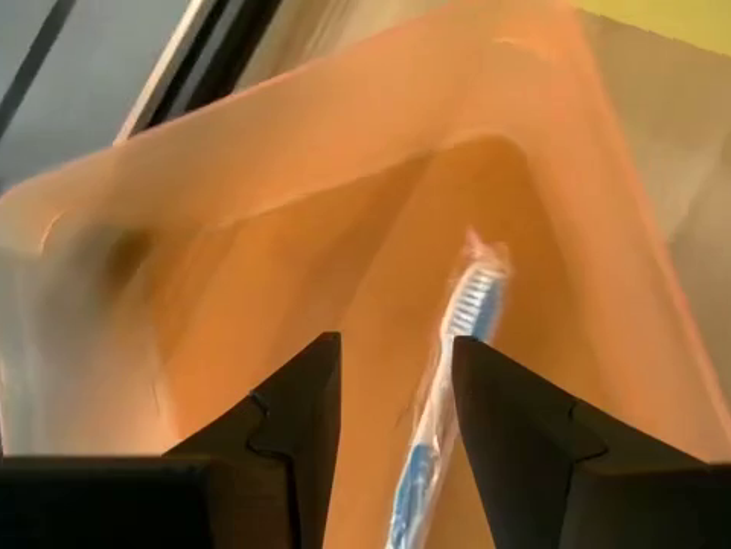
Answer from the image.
- Depth reading at the surface at (32, 337)? I need it in inches. Roughly is fine. Format: JSON
- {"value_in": 7}
- Checking: how far is the surface at (637, 389) from my camera right now? I need it in inches. Roughly is fine. Format: JSON
- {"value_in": 6}
- What's the camera's distance to the surface at (314, 316)? I need it in inches. Roughly is fine. Format: JSON
- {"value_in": 8}
- Less than 5.2 inches from the camera: is that where the surface at (274, 61) is? Format: JSON
- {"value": false}
- How far is the surface at (274, 61) from the surface at (153, 174)? I need it in inches. Roughly is fine. Format: JSON
- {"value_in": 3}
- i need the depth for the surface at (320, 142)
I need it in inches. Roughly is fine. Format: JSON
- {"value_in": 7}
